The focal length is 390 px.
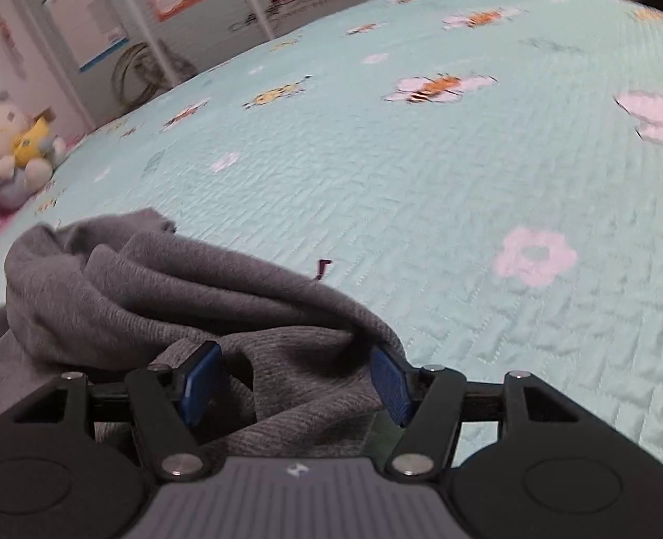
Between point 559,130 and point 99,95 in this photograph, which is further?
point 99,95

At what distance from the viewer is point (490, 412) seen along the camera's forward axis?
8.8 cm

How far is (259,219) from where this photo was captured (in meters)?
0.378

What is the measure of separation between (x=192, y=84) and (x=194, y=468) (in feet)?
4.742

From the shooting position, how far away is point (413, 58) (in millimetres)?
585

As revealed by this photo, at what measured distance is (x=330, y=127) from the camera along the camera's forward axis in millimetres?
484

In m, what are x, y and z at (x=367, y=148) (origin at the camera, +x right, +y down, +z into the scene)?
(0.040, -0.129, 0.405)

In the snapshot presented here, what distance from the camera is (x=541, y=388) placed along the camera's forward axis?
8.2cm

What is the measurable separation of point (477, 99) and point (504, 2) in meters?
0.592

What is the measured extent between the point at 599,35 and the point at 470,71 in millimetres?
256

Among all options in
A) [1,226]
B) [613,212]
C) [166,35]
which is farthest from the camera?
[166,35]

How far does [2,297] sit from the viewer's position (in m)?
0.534

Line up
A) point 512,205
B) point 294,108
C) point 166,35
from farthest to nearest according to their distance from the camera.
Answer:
1. point 166,35
2. point 294,108
3. point 512,205

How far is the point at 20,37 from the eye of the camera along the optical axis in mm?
1550

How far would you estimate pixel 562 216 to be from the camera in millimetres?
237

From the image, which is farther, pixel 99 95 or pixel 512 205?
pixel 99 95

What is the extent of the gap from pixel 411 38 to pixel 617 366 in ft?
2.421

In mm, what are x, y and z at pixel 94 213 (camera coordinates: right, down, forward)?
(-433, -101, 620)

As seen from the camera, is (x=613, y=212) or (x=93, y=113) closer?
(x=613, y=212)

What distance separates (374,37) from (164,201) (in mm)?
614

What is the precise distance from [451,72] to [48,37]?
2.689 meters

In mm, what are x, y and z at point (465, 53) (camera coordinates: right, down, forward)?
(219, -338, 528)

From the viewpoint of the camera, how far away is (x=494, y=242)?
0.809 ft
